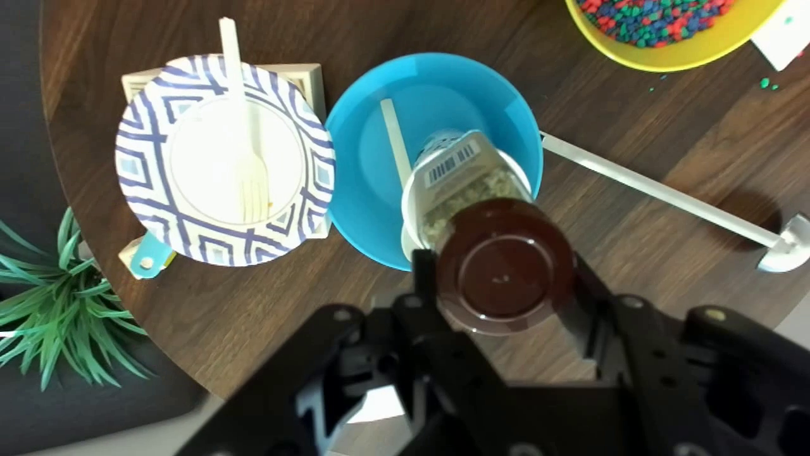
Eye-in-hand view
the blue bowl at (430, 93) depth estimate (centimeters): 39.3
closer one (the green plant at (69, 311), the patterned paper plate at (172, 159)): patterned paper plate
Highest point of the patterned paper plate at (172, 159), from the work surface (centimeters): 9.6
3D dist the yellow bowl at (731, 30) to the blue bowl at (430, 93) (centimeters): 22.4
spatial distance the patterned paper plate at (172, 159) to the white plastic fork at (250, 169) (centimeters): 5.7
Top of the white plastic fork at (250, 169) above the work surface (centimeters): 8.1
